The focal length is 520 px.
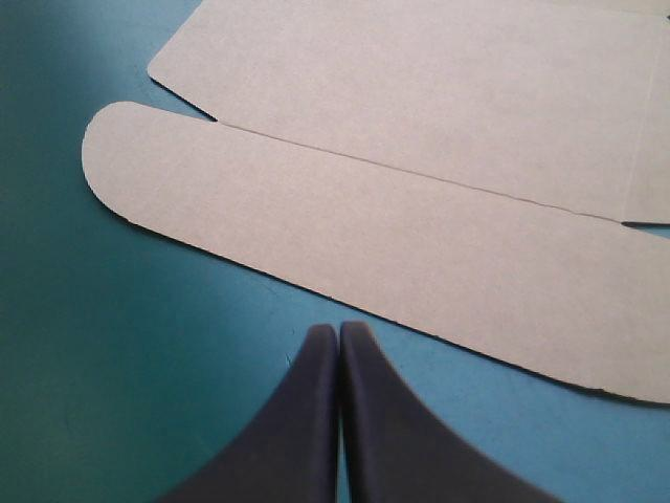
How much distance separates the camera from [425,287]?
229 mm

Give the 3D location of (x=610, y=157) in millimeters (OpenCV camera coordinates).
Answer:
(138, -34, 258)

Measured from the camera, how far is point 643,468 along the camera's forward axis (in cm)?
18.4

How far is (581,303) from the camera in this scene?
218 mm

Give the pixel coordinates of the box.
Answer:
(419,242)

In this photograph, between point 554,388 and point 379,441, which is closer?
point 379,441

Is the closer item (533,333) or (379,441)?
(379,441)

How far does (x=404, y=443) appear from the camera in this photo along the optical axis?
2.78 inches

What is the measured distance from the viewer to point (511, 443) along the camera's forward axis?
0.636ft

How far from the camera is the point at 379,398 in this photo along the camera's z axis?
83 mm

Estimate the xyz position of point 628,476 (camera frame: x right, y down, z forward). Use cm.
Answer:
(10.5, 8.8, 18.4)

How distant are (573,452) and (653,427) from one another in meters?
0.03

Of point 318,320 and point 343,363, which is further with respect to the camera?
point 318,320

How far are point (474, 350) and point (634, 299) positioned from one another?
0.229 feet

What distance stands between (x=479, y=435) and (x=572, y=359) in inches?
1.87

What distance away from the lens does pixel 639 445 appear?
0.19 metres

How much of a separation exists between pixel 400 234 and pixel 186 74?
0.589 ft

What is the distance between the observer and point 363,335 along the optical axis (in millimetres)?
108
